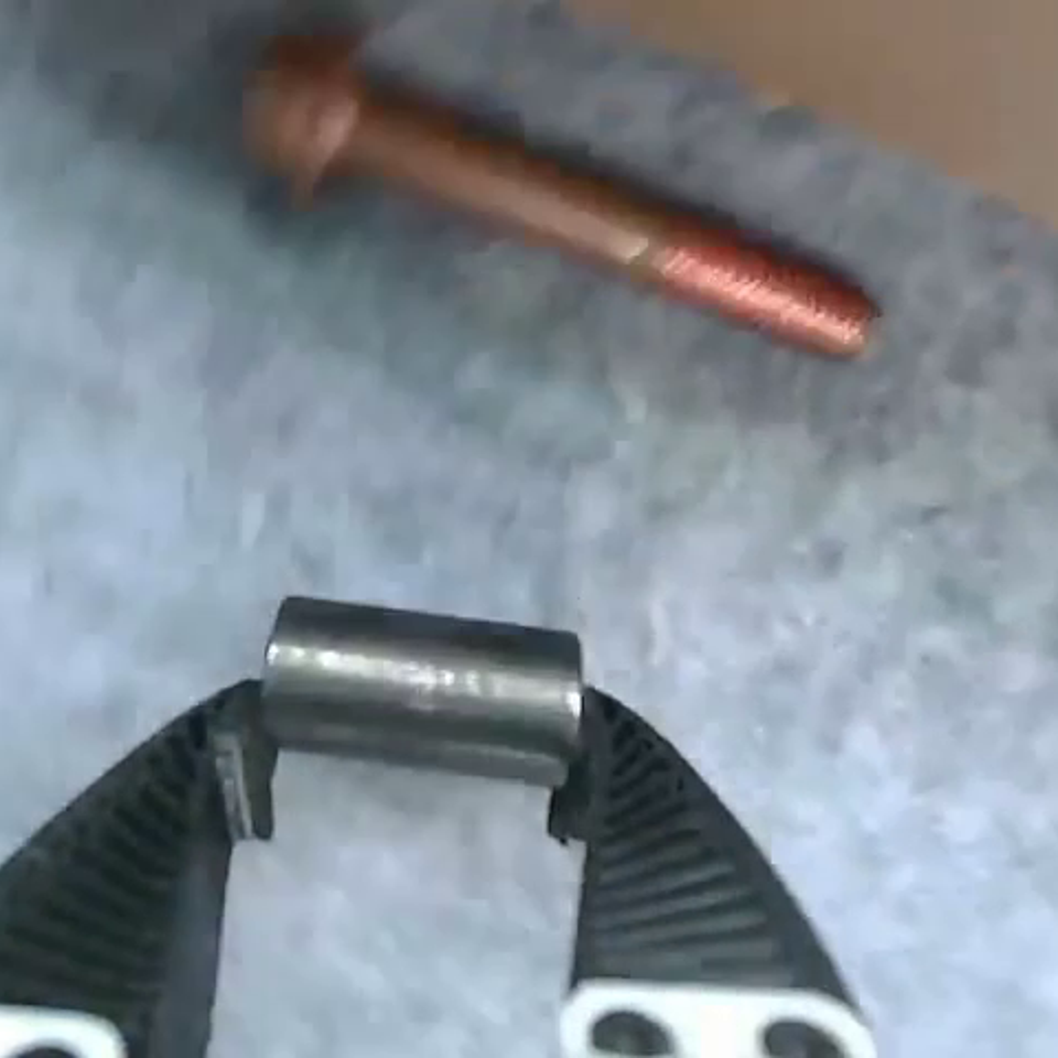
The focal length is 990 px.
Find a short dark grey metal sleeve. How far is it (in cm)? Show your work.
Pixel: (362, 682)
Opposite edges: (266, 668), (580, 712)
Apparent span = √((580 - 266)² + (712 - 668)²) = 317 px
Actual span ≈ 3.4 cm
Depth = focal length · actual span / apparent span = 990 · 3.4 / 317 = 10.6 cm
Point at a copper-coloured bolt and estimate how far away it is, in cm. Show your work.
Pixel: (318, 120)
Opposite edges: (257, 83), (788, 341)
Apparent span = √((788 - 257)² + (341 - 83)²) = 590 px
Actual span ≈ 7.1 cm
Depth = focal length · actual span / apparent span = 990 · 7.1 / 590 = 11.9 cm
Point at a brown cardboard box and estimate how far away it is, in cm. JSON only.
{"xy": [999, 89], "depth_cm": 8.7}
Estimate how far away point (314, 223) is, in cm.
12.7
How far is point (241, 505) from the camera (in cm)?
13.5
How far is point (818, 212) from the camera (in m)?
0.12
